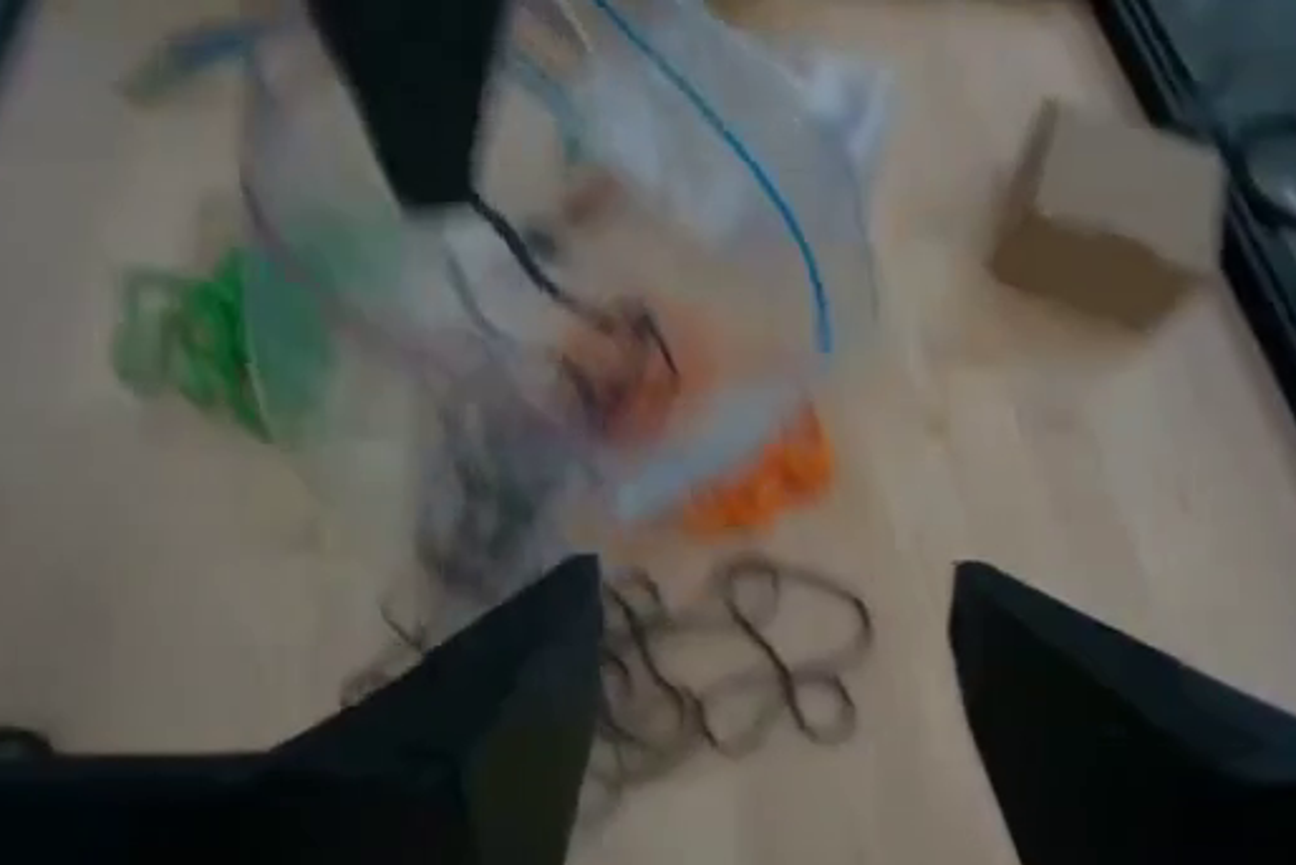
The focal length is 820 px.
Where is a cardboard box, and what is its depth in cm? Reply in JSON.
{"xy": [1113, 203], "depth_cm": 44.8}
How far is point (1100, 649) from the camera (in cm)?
7.5
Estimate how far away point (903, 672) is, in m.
0.360
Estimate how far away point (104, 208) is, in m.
0.423
